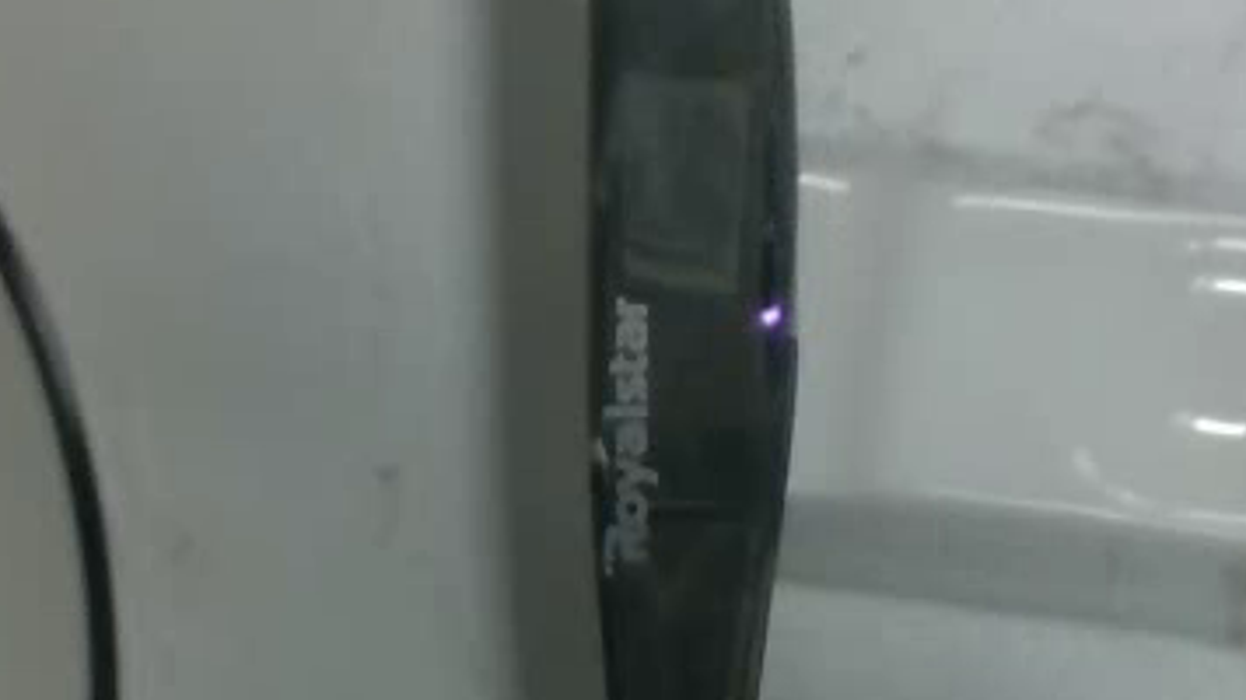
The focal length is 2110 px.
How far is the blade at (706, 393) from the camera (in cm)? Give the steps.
Physical span ≈ 1.6 cm
Endpoints: (593, 393), (792, 393)
Span in pixels = 792 − 593 = 199 px
Depth = focal length × physical span ÷ span in pixels = 2110 × 1.6 ÷ 199 = 17.0 cm
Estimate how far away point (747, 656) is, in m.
0.176
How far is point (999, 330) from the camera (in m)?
0.212
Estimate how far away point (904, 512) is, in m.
0.214
